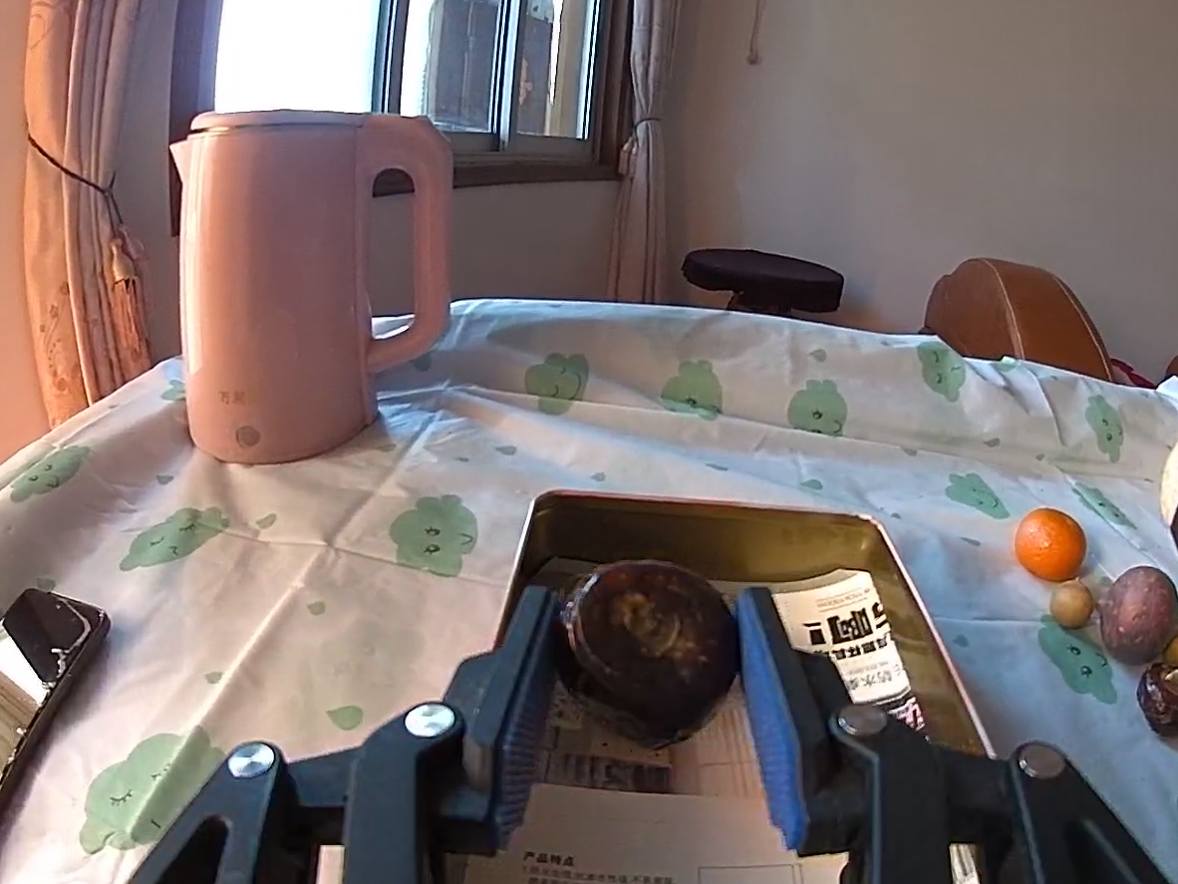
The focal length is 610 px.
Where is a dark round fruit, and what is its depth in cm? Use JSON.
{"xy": [650, 634], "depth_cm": 10.5}
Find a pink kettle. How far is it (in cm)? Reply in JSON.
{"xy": [278, 347], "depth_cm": 30.9}
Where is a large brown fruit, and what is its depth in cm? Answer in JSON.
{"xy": [1142, 603], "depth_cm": 21.0}
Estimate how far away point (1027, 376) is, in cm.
45.7
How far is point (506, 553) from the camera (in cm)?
27.8
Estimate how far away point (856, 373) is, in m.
0.44
